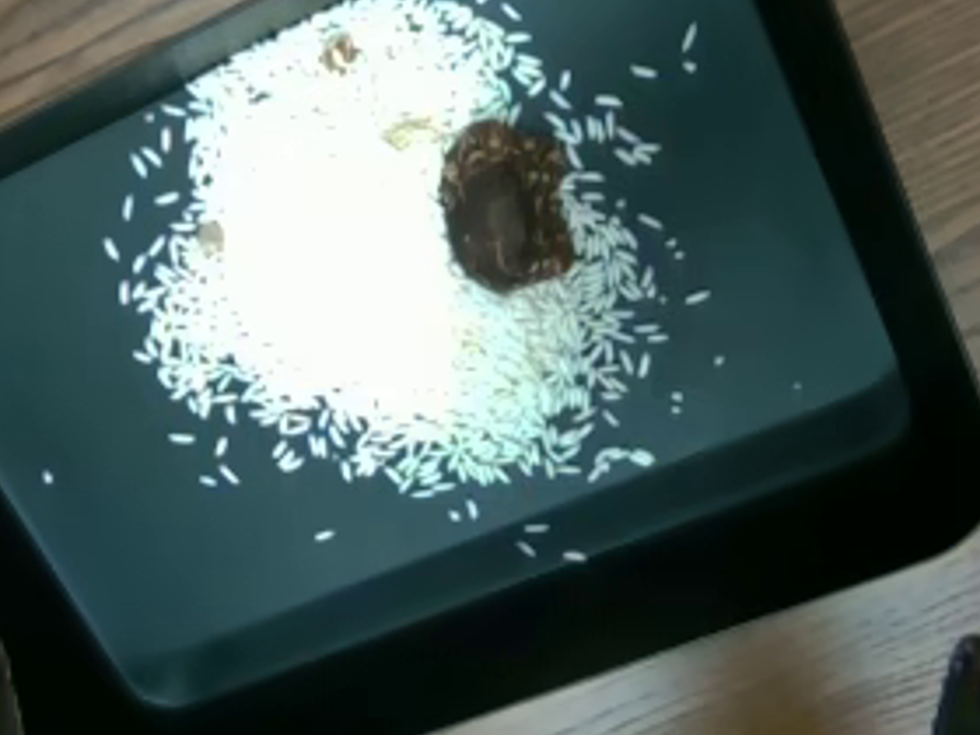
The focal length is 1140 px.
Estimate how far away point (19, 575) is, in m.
0.334
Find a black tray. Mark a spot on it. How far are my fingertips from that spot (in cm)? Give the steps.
Where the fingertips would meet: pixel (467, 696), depth ≈ 9.5 cm
Black tray: pixel (243, 652), depth ≈ 34.6 cm
Forward = object depth − fingertip depth = 34.6 − 9.5 = 25.1 cm
Right of the fingertips ≈ -6.9 cm
Down from the fingertips ≈ 7.9 cm
Straight-line distance = √(forward² + right² + down²) = √(25.1² + (-6.9)² + 7.9²) = 27.2 cm
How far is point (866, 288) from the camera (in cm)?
29.7
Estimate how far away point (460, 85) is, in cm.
28.7
